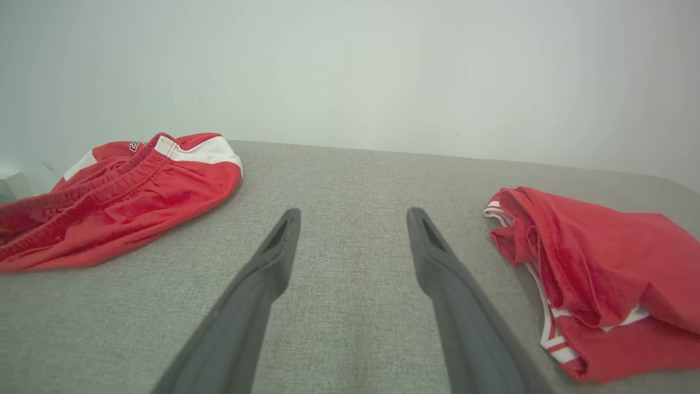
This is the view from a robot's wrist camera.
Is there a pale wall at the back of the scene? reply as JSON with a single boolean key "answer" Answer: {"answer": true}
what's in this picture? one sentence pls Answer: Two red garments with white trim lie on a grey fabric-like surface against a pale wall, one on each side of a gripper's two open fingers.
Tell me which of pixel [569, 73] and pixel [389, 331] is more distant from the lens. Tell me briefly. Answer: Of pixel [569, 73] and pixel [389, 331], the one with the larger depth is pixel [569, 73].
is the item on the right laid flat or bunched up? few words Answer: Bunched up, loosely folded
